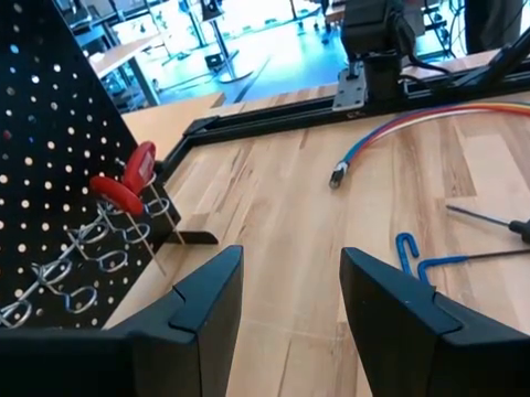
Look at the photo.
(1) If you kept only the pixel columns with index below width / 2, would the blue loop handle @ (405, 238) still be visible? Answer in JSON.
Solution: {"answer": "no"}
(2) Shifting my gaze from the blue loop handle @ (405, 238) to the red T-handle key @ (140, 164) in this shot, do my eyes move left or right? Answer in JSON.
Solution: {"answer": "left"}
(3) Does the peg board @ (16, 132) come after or before the image centre in a right-to-left scan? Answer in JSON.
Solution: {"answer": "after"}
(4) Of the two sideways gaps around the peg board @ (16, 132), is the gap to the left border the larger one? Answer in JSON.
Solution: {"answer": "no"}
(5) Would the red T-handle key @ (140, 164) sit on the left once the photo is rotated through 180 degrees? Answer in JSON.
Solution: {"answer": "no"}
